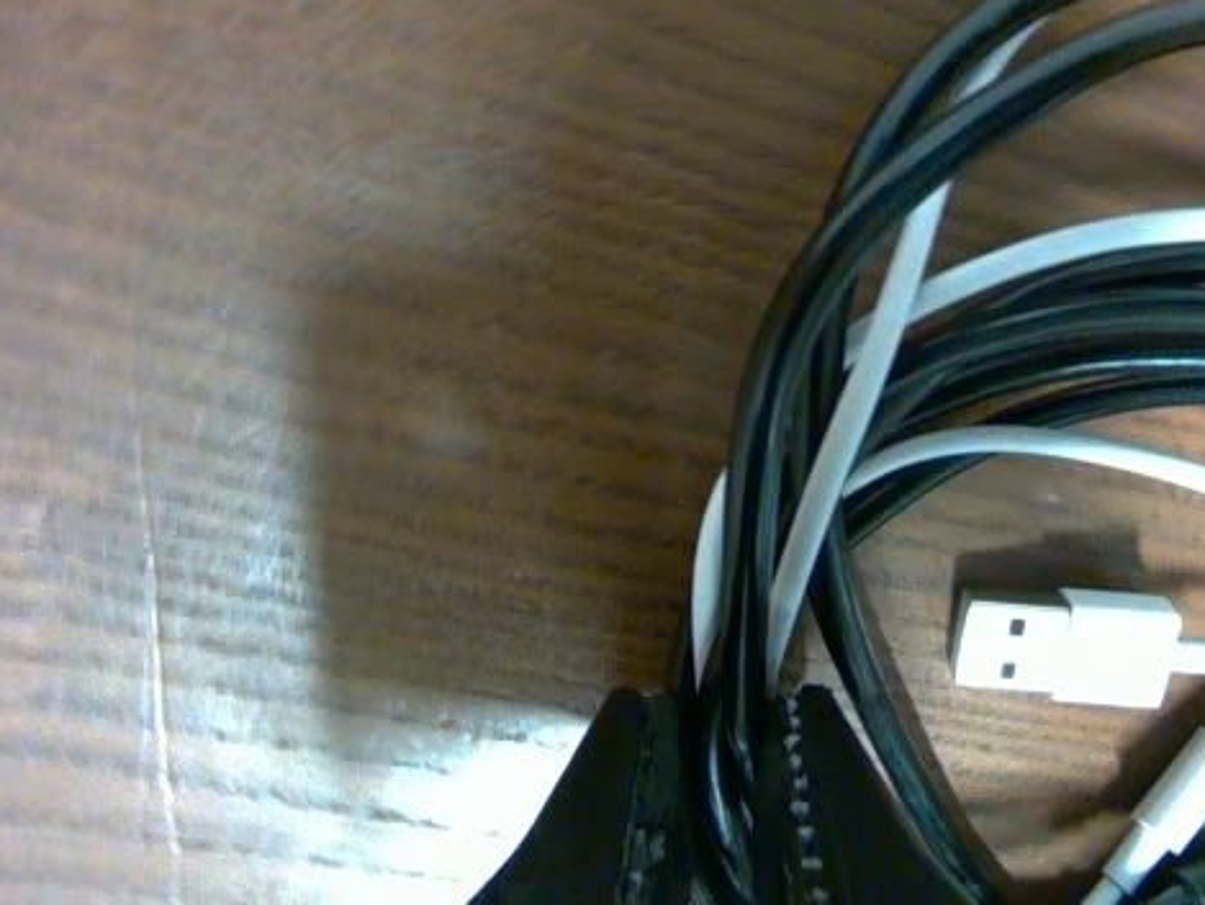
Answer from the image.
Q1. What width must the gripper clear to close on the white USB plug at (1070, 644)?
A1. Approx. 0.015 meters.

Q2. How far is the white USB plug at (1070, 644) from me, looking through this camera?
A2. Approx. 0.106 meters.

